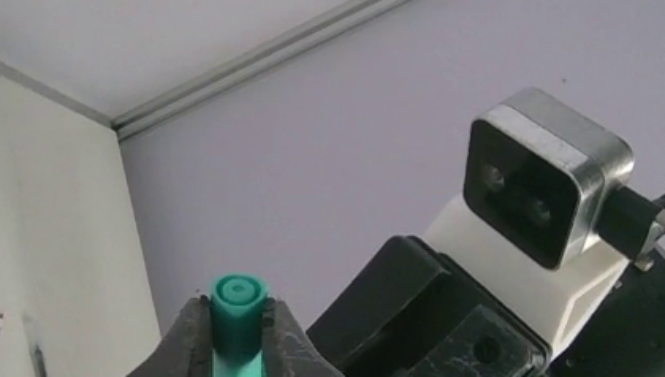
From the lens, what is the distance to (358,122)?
0.879 metres

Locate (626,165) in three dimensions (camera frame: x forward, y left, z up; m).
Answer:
(0.198, -0.079, 0.006)

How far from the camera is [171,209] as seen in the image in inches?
36.67

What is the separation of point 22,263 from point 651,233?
1.983 feet

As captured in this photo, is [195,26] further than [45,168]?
Yes

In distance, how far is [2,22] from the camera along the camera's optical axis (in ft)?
2.267

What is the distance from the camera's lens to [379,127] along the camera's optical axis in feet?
2.854

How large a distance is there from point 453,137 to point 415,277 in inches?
25.44

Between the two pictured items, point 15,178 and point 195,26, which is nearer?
point 15,178

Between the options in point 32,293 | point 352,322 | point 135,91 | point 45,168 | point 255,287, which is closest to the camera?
point 255,287

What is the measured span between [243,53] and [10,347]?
49.1cm

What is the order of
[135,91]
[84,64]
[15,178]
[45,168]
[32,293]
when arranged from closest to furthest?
[32,293]
[15,178]
[45,168]
[84,64]
[135,91]

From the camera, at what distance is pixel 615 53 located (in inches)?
31.86

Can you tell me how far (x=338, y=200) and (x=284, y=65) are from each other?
20.2cm

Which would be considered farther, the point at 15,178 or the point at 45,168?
the point at 45,168

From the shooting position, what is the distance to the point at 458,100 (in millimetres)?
850

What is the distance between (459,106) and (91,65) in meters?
0.450

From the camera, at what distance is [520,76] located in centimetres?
83.4

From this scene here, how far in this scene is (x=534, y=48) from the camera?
836 millimetres

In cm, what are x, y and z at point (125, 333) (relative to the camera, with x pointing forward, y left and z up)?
(77.0, 24.4, -17.1)

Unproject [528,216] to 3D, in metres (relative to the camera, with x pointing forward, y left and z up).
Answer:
(0.213, -0.058, -0.009)

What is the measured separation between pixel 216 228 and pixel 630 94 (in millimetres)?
517

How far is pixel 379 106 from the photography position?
875mm
